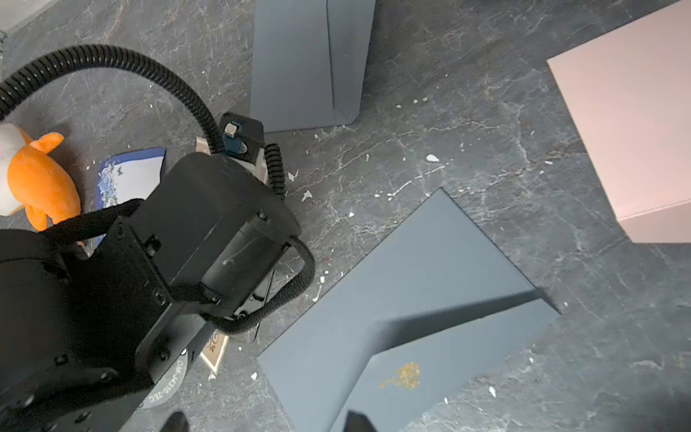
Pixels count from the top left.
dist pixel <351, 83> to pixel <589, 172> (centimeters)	18.5
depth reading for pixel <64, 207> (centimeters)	46.5
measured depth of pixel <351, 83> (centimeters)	35.8
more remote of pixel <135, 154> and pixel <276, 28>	pixel <135, 154>
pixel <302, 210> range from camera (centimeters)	36.9
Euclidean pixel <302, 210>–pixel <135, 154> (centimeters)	24.3
